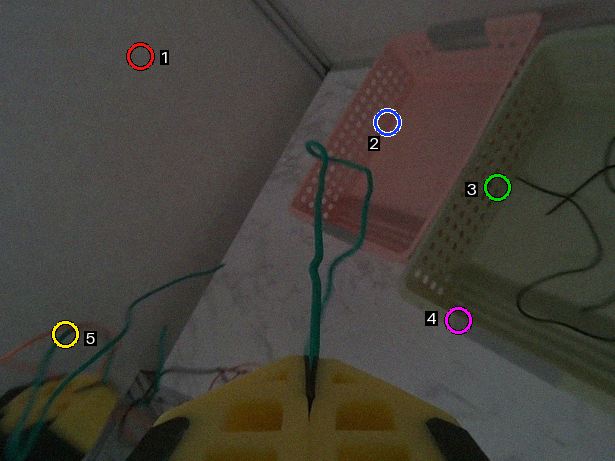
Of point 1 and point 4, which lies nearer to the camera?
point 4

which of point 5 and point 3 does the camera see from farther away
point 5

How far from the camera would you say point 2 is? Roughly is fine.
~57 centimetres

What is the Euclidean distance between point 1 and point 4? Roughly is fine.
~61 centimetres

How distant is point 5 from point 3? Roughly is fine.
~69 centimetres

